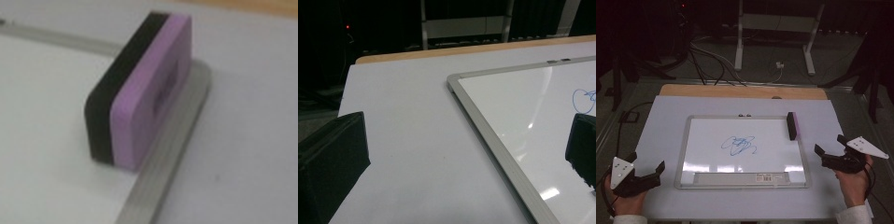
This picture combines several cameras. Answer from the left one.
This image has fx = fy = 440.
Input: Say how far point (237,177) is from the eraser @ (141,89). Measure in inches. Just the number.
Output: 3.2
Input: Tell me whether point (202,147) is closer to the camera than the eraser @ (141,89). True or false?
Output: False
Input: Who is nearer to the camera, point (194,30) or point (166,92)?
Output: point (166,92)
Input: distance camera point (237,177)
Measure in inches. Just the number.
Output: 10.5
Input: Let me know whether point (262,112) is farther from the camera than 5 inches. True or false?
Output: True
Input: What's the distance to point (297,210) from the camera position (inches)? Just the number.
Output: 9.8
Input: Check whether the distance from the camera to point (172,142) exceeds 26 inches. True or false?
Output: False
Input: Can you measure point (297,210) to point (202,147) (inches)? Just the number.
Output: 2.6
